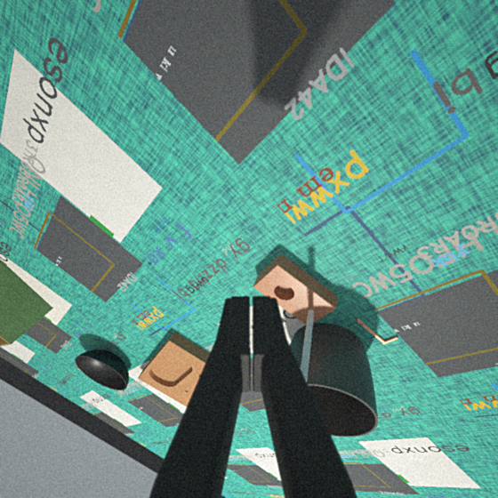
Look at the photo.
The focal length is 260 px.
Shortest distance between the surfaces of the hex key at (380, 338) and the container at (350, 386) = 0.5 inches
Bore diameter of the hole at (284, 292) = 0.7 inches
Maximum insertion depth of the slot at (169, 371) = 0.3 inches
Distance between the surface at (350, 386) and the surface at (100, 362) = 16.8 inches
